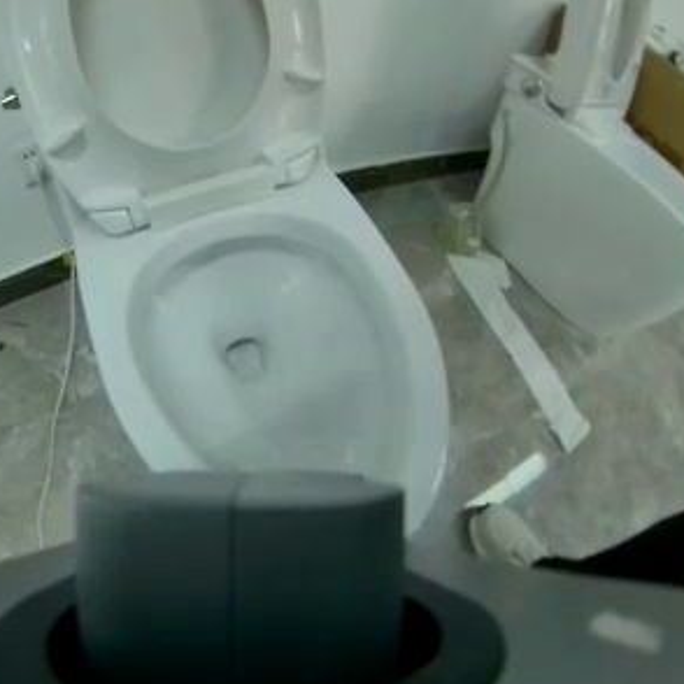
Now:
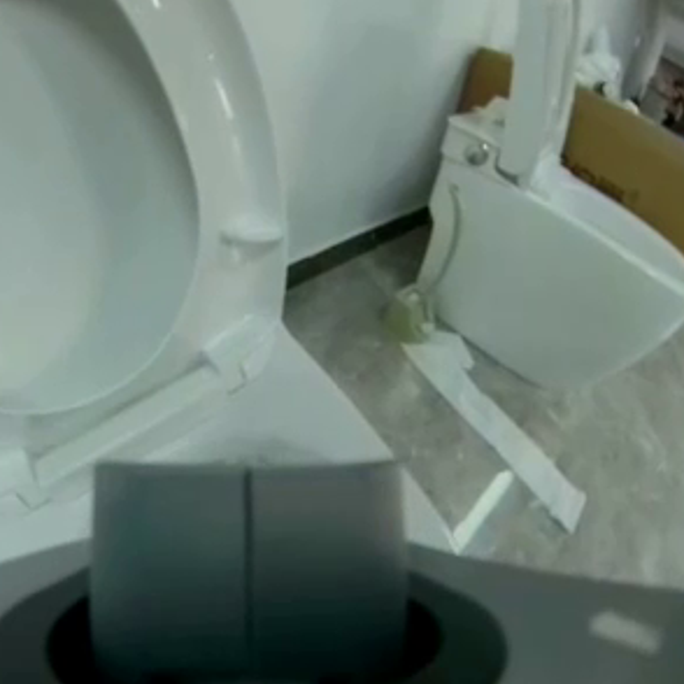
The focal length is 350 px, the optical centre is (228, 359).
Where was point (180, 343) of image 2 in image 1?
[247, 138]
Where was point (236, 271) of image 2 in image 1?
[291, 99]
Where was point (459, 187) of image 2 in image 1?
[511, 112]
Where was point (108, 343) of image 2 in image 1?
[205, 131]
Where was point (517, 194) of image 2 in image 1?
[564, 127]
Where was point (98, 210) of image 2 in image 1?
[212, 53]
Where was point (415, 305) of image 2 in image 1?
[464, 220]
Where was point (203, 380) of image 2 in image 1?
[261, 168]
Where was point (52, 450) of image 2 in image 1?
[152, 194]
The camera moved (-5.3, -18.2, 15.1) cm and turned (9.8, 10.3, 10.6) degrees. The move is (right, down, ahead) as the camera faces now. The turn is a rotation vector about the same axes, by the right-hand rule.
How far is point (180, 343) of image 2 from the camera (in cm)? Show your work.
Match in image 1: (247, 138)
Lens distortion: too large to triangulate
Estimated depth ≈ 26.9 cm
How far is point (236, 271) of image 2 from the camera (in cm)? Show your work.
Match in image 1: (291, 99)
Lens distortion: too large to triangulate
Estimated depth ≈ 26.0 cm
